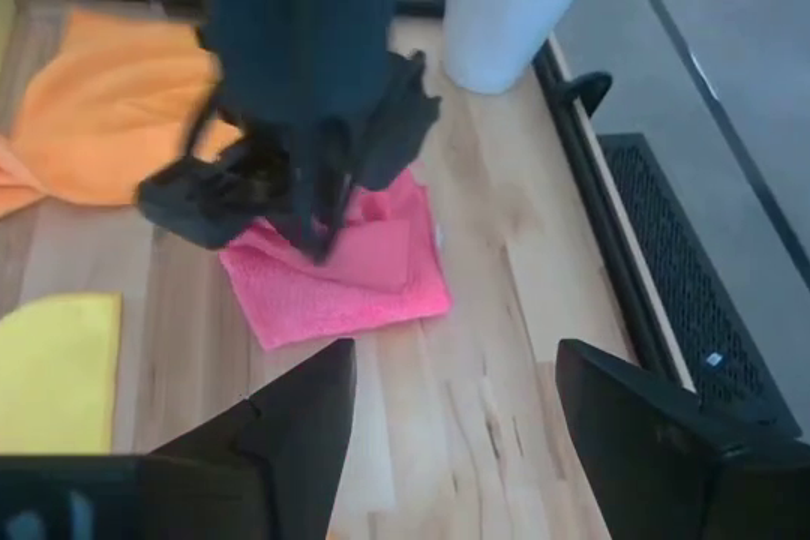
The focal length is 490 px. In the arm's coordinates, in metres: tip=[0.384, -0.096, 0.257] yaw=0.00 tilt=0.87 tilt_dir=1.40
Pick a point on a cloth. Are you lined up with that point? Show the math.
Cloth: pixel (24, 384)
Spot straight below the gripper: (353, 475)
Offset right in the image ≈ -0.228 m
Offset up in the image ≈ 0.053 m
Image right, in the arm's axes = (cos(yaw), sin(yaw)) = (cos(0.00), sin(0.00)) = (1.000, 0.000)
Image up, in the arm's axes = (-sin(yaw), cos(yaw)) = (0.000, 1.000)
Move = offset right * image right + offset up * image up = -0.228 * (1.000, 0.000) + 0.053 * (0.000, 1.000) = (-0.228, 0.053) m
Goal = tip + move = (0.384, -0.096) + (-0.228, 0.053) = (0.156, -0.043) m
Length of the move = sqrt((-0.228)^2 + 0.053^2) = 0.234 m
Lined up (within 0.02 m)? 0.234 >= 0.02, so no
